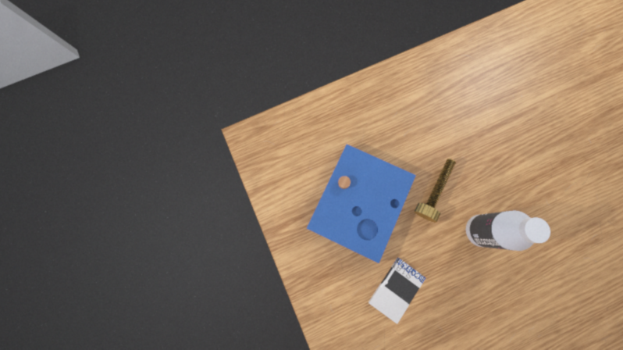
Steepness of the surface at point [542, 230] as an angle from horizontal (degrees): 0
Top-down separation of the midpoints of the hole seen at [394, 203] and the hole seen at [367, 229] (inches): 2.3
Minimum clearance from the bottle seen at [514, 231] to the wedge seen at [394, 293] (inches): 3.7
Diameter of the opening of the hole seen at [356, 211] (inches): 0.6
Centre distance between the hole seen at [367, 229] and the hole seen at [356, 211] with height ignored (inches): 1.3
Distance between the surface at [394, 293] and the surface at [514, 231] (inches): 7.9
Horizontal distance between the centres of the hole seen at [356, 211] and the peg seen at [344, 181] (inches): 1.9
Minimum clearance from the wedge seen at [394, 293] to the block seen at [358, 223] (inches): 1.0
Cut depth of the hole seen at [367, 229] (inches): 0.3
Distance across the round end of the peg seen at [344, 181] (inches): 0.7
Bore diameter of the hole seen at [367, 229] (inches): 1.3
